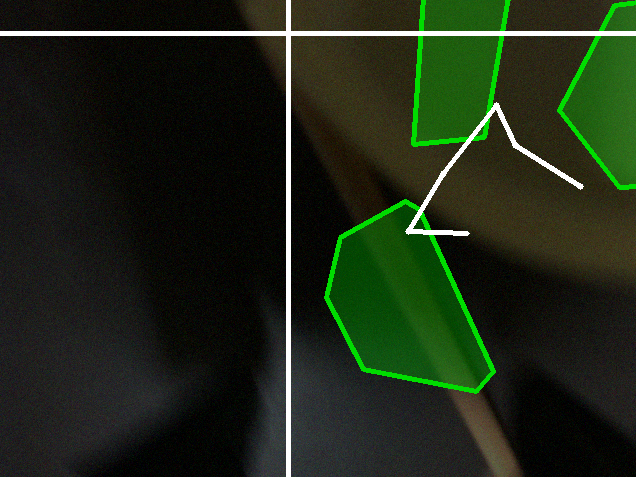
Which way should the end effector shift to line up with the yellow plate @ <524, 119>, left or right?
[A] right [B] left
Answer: [A] right
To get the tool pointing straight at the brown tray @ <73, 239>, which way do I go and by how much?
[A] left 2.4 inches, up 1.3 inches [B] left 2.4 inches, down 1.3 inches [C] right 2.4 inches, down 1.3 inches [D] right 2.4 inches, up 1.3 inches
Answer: [A] left 2.4 inches, up 1.3 inches
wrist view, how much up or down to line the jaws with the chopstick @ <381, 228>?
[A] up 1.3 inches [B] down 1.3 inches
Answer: [A] up 1.3 inches
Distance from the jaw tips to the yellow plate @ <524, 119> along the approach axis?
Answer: 1.0 inches.
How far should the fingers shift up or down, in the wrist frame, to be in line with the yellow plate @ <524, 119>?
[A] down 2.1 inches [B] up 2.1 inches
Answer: [B] up 2.1 inches
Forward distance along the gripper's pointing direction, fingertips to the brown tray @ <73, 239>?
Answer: 0.3 inches.
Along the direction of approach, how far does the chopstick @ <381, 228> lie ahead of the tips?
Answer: 0.6 inches.
